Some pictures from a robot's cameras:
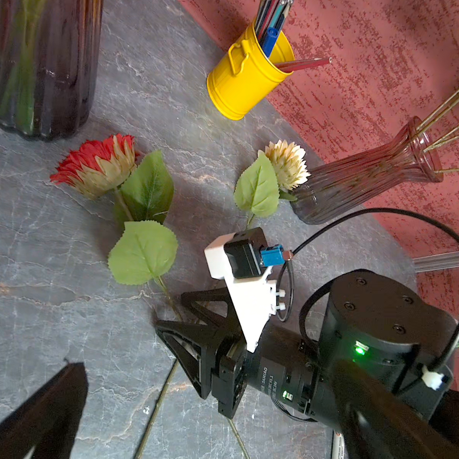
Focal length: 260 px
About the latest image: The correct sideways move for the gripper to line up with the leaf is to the left.
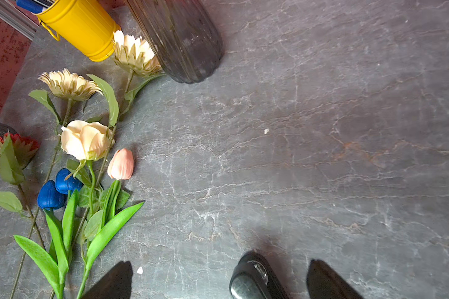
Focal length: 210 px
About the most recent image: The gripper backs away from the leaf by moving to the right.
